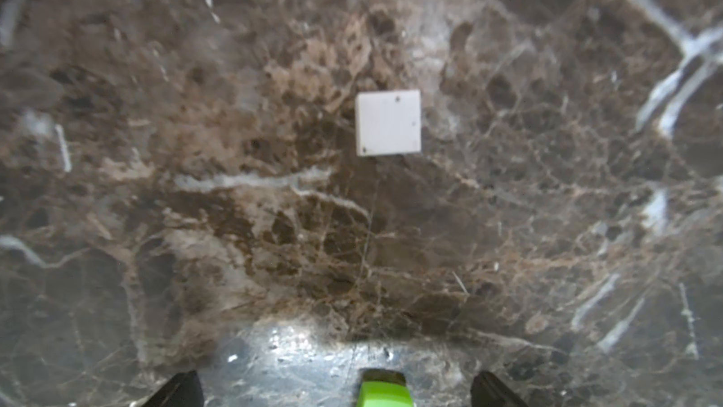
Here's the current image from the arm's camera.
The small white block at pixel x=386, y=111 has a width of 1.8 centimeters.
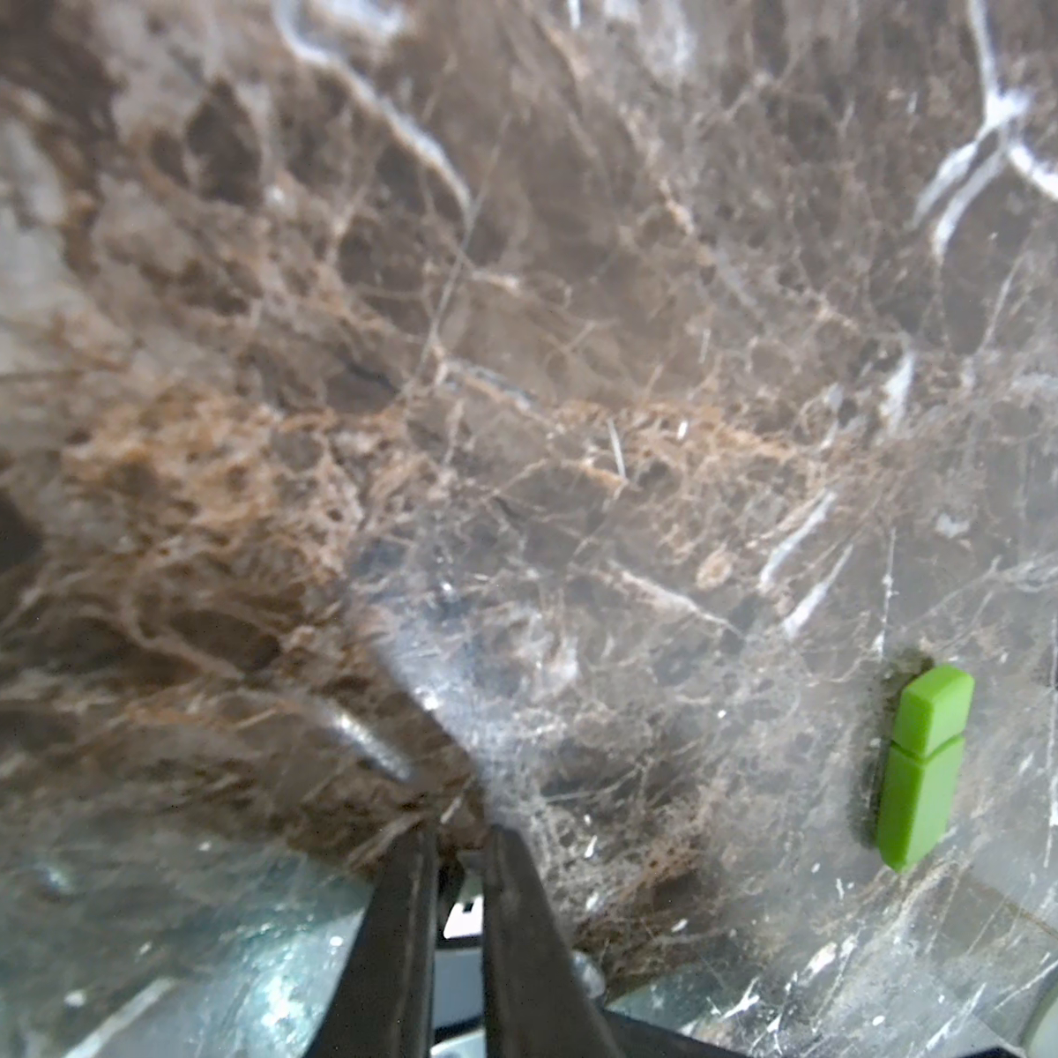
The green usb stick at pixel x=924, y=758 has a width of 2.0 centimeters.
